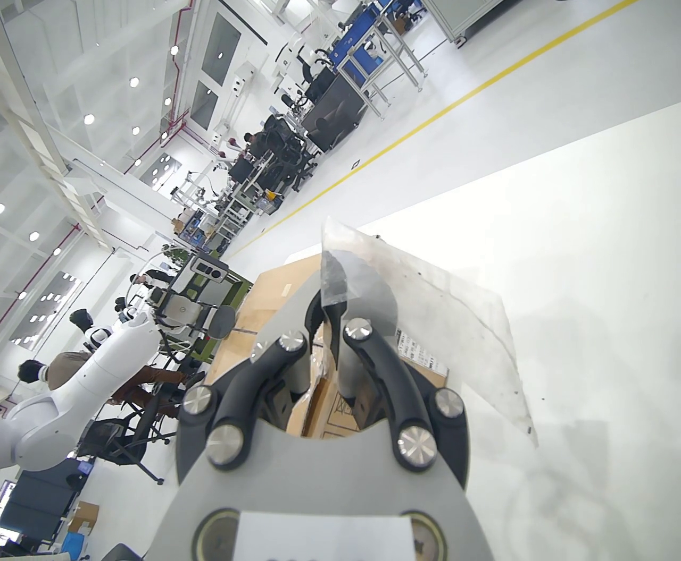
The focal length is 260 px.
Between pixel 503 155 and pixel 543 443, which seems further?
pixel 503 155

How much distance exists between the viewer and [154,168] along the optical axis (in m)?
5.487

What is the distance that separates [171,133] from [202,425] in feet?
24.036

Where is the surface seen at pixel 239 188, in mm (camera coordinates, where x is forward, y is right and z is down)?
(4074, -1521, -1323)

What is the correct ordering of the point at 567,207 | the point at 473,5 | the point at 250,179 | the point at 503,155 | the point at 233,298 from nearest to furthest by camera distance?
the point at 567,207 < the point at 503,155 < the point at 233,298 < the point at 473,5 < the point at 250,179

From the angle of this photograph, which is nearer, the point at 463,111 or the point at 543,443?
the point at 543,443

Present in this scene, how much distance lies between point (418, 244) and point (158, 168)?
6.859 meters

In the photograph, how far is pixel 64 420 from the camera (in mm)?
415

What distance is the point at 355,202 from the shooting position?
7.549 feet

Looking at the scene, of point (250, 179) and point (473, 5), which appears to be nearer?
point (473, 5)

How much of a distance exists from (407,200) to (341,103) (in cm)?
244.1

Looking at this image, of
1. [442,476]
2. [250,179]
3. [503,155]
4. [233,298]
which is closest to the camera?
[442,476]

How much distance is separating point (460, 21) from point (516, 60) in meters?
1.143

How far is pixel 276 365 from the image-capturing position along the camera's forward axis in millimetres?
76

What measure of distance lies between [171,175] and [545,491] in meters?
6.984

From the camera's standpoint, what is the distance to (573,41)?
1.316 m

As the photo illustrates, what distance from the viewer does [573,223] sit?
0.266 meters

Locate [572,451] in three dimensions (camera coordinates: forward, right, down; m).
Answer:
(0.181, 0.191, 0.144)

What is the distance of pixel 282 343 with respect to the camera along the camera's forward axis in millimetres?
81

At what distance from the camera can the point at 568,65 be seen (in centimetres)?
126.6

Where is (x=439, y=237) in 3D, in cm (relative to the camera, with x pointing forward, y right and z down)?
(41.8, 17.5, -5.5)

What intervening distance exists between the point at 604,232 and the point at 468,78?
2.542 m

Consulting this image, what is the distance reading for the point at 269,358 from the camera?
7.7 centimetres
